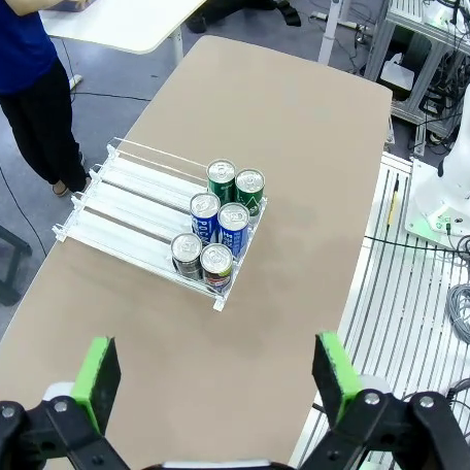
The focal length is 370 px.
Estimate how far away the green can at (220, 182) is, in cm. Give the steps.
True size ~ 4.5 cm
Endpoints: (208, 182), (234, 182)
Size in the image = 234 - 208 = 26 px
Distance = focal length * true size / size in the image = 370 * 4.5 / 26 = 64.0 cm
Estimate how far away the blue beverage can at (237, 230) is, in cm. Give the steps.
True size ~ 4.4 cm
Endpoints: (221, 230), (247, 230)
Size in the image = 247 - 221 = 26 px
Distance = focal length * true size / size in the image = 370 * 4.4 / 26 = 62.6 cm
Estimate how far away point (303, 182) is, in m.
0.798
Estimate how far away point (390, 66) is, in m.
1.912
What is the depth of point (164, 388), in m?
0.612
